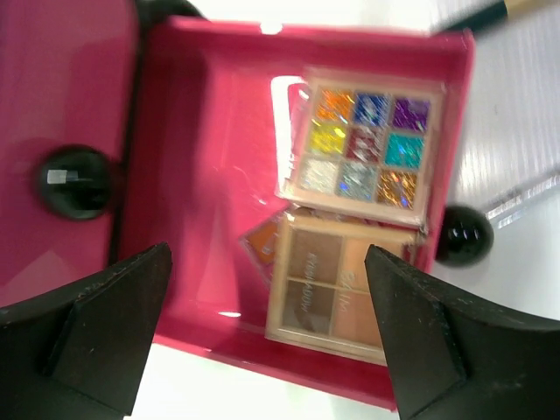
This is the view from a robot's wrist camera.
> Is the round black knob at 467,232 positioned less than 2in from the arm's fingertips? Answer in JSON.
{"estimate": false}
